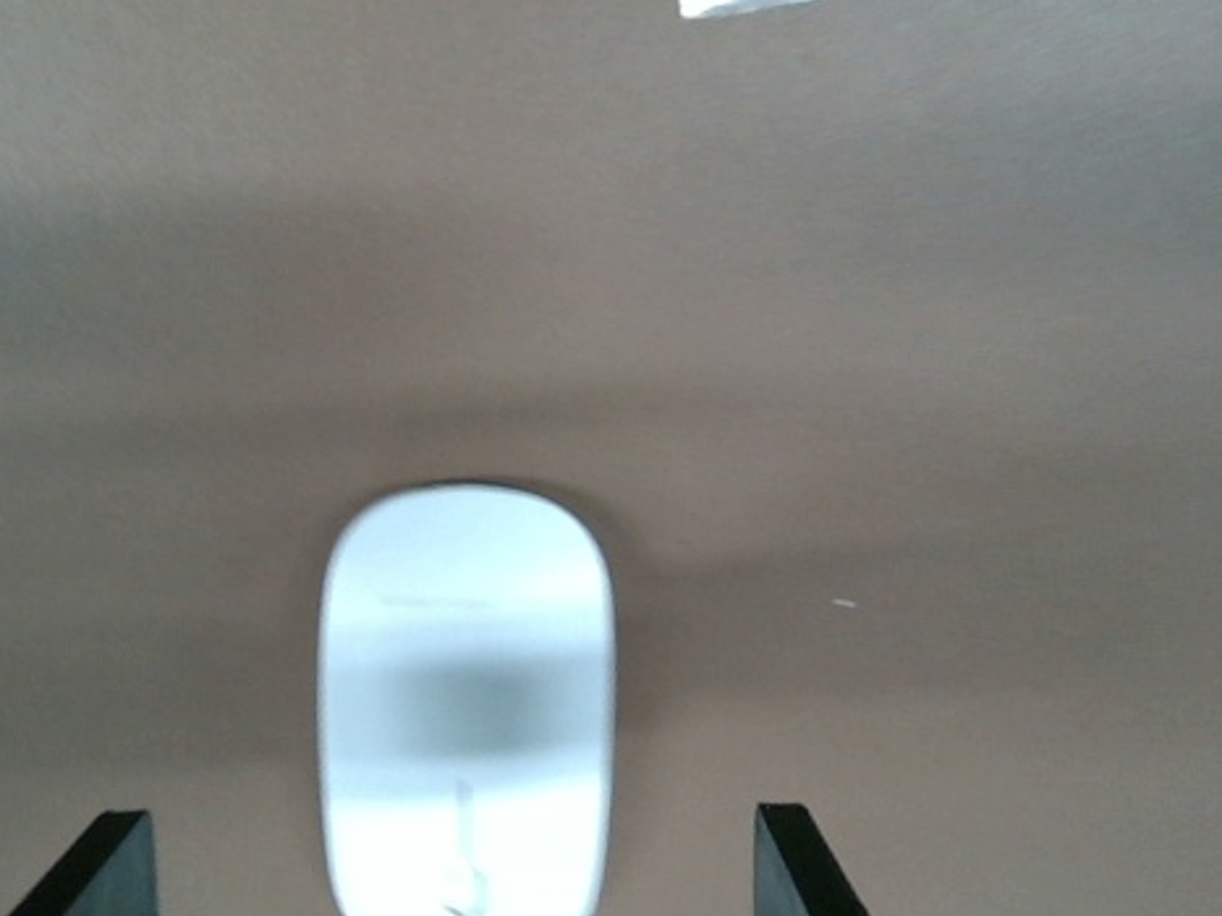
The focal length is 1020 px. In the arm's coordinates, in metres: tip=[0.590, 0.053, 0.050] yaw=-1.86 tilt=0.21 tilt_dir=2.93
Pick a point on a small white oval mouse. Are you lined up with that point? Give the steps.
Small white oval mouse: at (467, 639)
Spot straight below the gripper: (469, 681)
Gap right in the image ≈ 0.001 m
Gap up in the image ≈ 0.009 m
Image right, in the arm's axes = (cos(yaw), sin(yaw)) = (cos(-1.86), sin(-1.86)) = (-0.285, -0.958)
Image up, in the arm's axes = (-sin(yaw), cos(yaw)) = (0.958, -0.285)
Move = gap right * image right + gap up * image up = 0.001 * (-0.285, -0.958) + 0.009 * (0.958, -0.285) = (0.008, -0.004) m
Goal = tip + move = (0.590, 0.053) + (0.008, -0.004) = (0.598, 0.049) m
Distance to move = sqrt(0.008^2 + (-0.004)^2) = 0.009 m
Lined up (within 0.02 m)? 0.009 < 0.02, so yes
